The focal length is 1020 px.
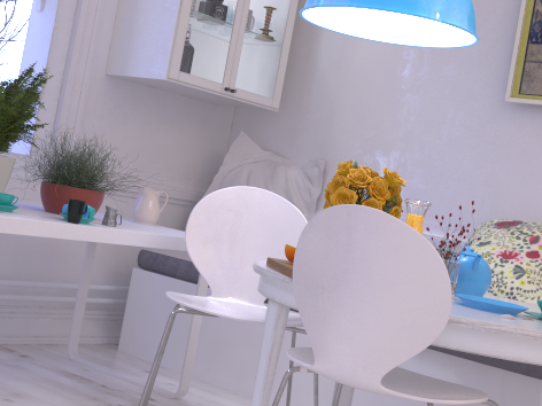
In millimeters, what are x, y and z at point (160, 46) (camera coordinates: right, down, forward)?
(-487, -688, 4424)

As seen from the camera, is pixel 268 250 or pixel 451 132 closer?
pixel 268 250

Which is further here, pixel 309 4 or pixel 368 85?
pixel 368 85

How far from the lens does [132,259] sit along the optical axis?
4.94 m

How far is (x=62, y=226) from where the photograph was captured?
3.24 meters

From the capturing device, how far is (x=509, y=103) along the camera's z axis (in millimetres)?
4432

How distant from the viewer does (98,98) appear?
4607mm

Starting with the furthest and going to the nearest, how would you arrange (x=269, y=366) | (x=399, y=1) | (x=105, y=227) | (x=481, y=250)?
1. (x=481, y=250)
2. (x=105, y=227)
3. (x=399, y=1)
4. (x=269, y=366)

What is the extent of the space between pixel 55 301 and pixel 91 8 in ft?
4.31

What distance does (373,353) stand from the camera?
2347 mm

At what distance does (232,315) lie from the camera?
10.4 ft

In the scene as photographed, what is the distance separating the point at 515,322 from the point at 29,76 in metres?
1.90

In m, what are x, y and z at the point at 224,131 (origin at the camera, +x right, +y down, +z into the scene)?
(-0.24, -0.38, 5.33)

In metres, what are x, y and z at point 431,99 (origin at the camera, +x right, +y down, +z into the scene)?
(0.73, -0.48, 4.67)

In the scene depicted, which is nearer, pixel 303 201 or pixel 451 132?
pixel 451 132

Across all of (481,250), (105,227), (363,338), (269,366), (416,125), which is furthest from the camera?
(416,125)

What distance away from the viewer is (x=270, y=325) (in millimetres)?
2751

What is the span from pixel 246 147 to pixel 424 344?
292 centimetres

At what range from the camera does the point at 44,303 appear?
4.55 m

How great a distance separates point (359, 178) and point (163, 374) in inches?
69.5

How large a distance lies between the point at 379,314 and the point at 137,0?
2.64m

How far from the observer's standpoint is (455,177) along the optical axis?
4555mm

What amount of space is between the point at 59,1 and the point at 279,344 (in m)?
2.29
